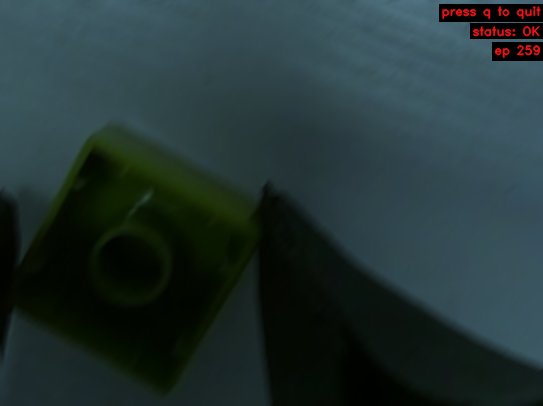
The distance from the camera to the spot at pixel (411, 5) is 14.6 cm.
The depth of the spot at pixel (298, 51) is 14.8 cm.
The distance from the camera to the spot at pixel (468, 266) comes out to 15.7 cm.
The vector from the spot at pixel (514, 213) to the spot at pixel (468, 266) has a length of 1.3 cm.
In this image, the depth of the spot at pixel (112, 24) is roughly 14.5 cm.
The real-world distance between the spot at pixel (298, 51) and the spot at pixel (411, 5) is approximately 2.1 cm.
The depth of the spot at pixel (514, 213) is 15.5 cm.
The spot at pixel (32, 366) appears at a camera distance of 15.9 cm.
